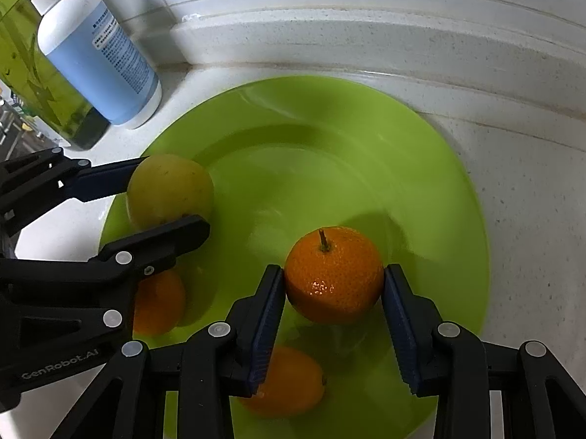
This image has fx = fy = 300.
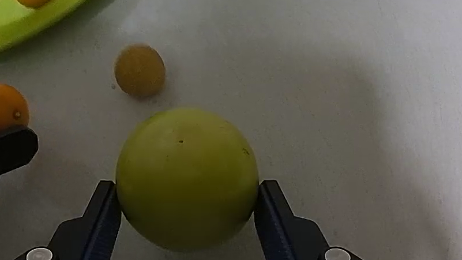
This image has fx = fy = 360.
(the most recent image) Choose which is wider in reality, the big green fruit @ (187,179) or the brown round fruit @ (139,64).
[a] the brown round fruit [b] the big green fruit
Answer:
b
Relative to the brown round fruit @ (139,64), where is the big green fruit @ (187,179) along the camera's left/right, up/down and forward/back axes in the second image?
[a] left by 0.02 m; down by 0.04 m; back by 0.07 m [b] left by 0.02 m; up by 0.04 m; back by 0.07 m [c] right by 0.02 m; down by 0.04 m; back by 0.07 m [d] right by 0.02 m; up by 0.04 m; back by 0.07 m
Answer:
c
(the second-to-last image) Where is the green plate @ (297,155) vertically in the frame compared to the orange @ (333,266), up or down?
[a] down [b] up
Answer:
b
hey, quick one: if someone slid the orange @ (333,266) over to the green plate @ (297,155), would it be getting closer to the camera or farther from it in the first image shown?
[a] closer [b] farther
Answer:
b
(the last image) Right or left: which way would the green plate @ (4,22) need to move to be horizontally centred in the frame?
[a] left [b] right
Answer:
b
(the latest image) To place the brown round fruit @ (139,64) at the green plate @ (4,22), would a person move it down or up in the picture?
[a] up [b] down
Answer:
a
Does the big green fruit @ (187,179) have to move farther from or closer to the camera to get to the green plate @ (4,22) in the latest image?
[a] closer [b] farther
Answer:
b
